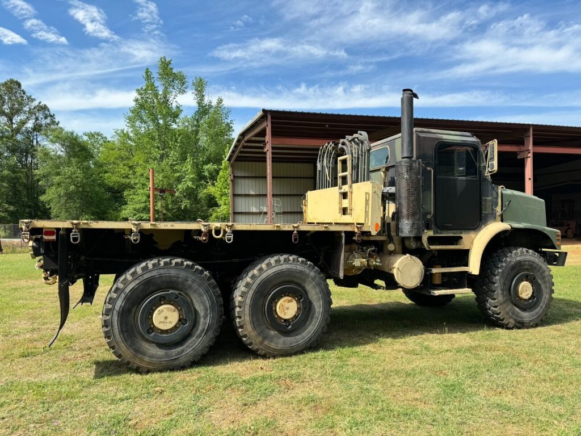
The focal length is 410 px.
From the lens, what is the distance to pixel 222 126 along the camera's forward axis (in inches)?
1613

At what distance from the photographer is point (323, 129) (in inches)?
667

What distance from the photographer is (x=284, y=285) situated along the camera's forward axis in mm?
4742

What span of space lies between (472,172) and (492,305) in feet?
6.28

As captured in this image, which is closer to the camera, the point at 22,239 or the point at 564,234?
the point at 22,239

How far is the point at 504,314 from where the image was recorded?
5.77 metres

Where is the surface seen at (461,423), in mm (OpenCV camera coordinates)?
(1331, 1601, 3182)

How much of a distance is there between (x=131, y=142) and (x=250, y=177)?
26.6m

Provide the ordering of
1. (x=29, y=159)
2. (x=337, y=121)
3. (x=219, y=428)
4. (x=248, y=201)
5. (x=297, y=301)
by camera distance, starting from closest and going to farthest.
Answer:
1. (x=219, y=428)
2. (x=297, y=301)
3. (x=337, y=121)
4. (x=248, y=201)
5. (x=29, y=159)

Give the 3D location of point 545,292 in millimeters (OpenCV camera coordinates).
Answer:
(3763, 1092, 6031)

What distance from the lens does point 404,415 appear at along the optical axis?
10.8 feet

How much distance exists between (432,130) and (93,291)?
15.9 feet

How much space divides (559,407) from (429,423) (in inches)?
47.2

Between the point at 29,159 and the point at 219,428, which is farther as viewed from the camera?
the point at 29,159

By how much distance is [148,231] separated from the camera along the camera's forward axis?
4.54 meters

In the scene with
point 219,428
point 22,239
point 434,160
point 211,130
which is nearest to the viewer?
point 219,428

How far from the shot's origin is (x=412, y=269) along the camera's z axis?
17.7ft

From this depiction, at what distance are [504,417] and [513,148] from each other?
17.8 meters

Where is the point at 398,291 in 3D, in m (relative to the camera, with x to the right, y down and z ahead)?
(2.52, 1.71, 9.54)

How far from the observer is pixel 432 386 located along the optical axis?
387cm

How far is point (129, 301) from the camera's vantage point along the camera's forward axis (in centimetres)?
416

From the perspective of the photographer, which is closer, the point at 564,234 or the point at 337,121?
the point at 337,121

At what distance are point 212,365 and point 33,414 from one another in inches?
67.1
